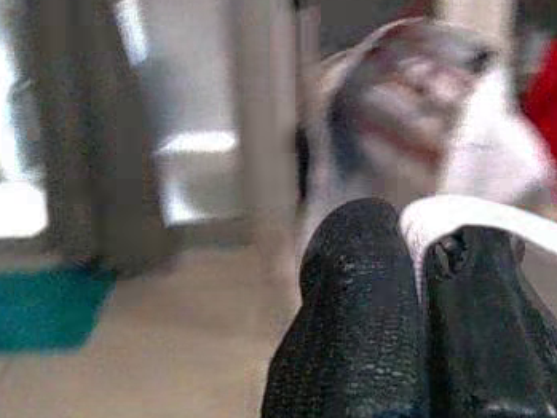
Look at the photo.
Order the surface at x=383, y=302 and the surface at x=299, y=63 by distance to the camera: which is closest? Answer: The surface at x=383, y=302 is closest.
Order the surface at x=450, y=256 and the surface at x=353, y=181 by distance to the camera: which is closest? Answer: The surface at x=450, y=256 is closest.
Order the surface at x=302, y=74 and the surface at x=367, y=257 by distance to the camera: which is closest? Answer: The surface at x=367, y=257 is closest.
